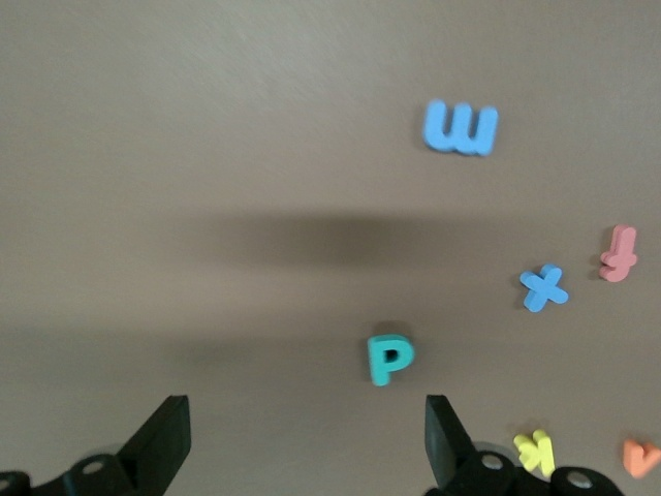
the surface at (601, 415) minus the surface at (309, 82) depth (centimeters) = 6.4
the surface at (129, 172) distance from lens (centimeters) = 21.3
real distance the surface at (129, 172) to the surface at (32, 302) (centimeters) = 9.9
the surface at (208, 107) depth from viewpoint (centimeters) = 20.6
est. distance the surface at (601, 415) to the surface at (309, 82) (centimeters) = 28.5
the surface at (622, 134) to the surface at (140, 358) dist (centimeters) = 30.6
